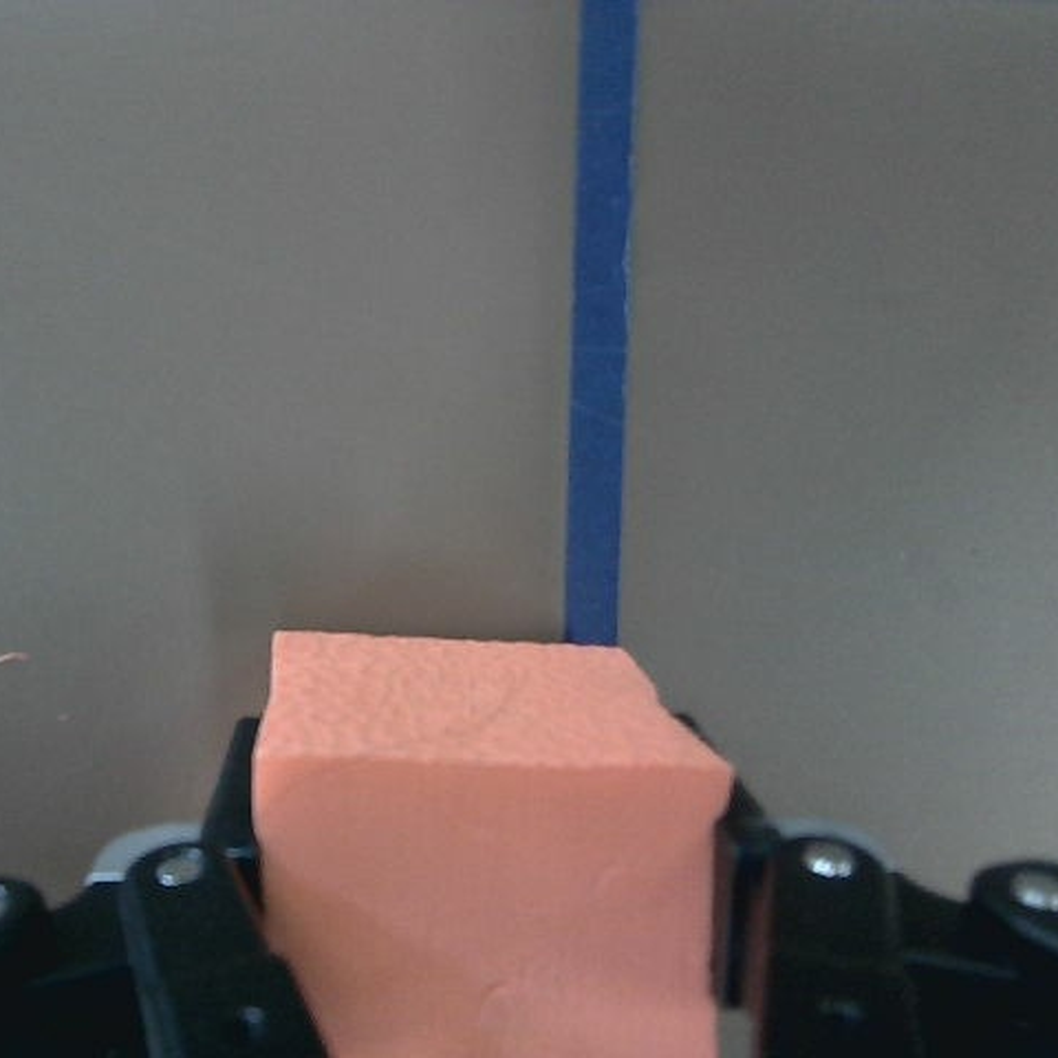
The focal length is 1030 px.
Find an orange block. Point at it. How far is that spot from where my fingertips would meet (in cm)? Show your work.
Where the fingertips would meet: pixel (466, 776), depth: about 15.9 cm
Orange block: pixel (486, 816), depth: about 11.5 cm
Forward = object depth - fingertip depth = 11.5 - 15.9 = -4.4 cm
Right of the fingertips: about -0.1 cm
Down from the fingertips: about -0.6 cm
Distance = sqrt(forward^2 + right^2 + down^2) = sqrt((-4.4)^2 + (-0.1)^2 + (-0.6)^2) = 4.4 cm
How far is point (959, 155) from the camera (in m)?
0.176
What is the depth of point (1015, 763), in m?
0.193
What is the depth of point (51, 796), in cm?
17.1
